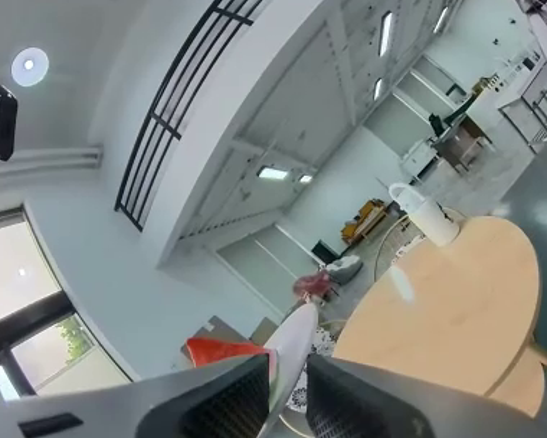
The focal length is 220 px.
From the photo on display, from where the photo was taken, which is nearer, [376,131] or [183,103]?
[183,103]

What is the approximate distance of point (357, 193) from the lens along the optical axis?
21.120 ft

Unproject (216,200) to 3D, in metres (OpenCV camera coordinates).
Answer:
(-0.930, -0.304, 3.560)

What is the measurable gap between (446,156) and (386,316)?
13.593ft

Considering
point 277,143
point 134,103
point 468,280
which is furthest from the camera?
point 277,143

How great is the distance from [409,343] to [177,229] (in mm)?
2742

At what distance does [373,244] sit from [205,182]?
418.9 centimetres

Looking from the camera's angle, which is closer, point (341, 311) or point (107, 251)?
point (107, 251)

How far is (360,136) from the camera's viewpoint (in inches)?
239.93

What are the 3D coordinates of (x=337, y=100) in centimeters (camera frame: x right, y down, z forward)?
(125.6, -244.2, 413.9)

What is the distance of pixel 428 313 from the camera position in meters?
0.349

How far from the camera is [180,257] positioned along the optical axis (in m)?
3.262

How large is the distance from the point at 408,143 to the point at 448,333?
6.895 m

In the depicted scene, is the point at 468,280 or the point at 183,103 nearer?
the point at 468,280

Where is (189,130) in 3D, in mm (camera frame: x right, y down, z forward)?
(-879, -939, 2197)

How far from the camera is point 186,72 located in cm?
232.4

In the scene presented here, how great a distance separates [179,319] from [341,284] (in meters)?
3.461

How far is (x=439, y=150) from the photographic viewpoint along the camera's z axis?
3.258 metres

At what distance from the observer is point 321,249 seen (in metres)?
6.261

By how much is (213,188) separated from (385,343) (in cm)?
309.1

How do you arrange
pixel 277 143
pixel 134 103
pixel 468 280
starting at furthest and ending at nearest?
1. pixel 277 143
2. pixel 134 103
3. pixel 468 280

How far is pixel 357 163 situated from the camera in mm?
6272

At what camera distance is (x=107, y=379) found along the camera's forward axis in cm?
160.5
